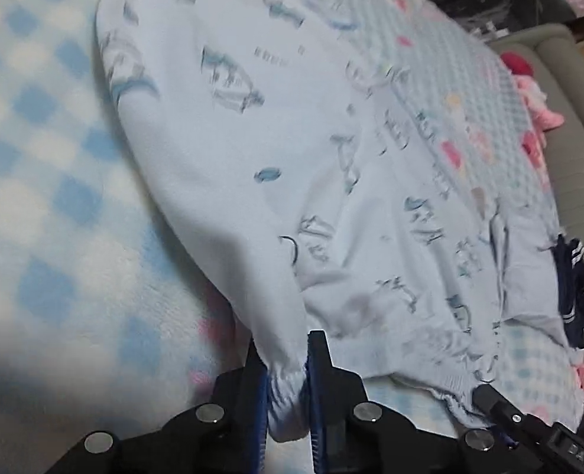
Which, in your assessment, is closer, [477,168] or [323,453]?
[323,453]

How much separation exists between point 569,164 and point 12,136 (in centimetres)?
118.5

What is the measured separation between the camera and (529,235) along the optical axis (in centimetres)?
47.3

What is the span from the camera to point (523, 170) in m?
0.665

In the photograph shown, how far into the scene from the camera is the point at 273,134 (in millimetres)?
185

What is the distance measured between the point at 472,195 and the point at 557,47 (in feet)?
4.054

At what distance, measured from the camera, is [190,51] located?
0.156 m

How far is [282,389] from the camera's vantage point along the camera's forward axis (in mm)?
103

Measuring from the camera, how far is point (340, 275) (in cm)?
17.0

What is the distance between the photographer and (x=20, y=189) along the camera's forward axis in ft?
0.285

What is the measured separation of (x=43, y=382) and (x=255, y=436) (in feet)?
0.191

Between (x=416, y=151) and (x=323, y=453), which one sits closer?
(x=323, y=453)

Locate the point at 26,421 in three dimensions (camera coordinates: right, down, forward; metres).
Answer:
(-0.069, 0.047, 0.067)

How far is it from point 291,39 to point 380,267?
6.41 inches

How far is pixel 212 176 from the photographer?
11.8 centimetres

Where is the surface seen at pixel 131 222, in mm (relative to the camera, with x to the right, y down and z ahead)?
(-53, -5, 112)

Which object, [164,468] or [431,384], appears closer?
[164,468]
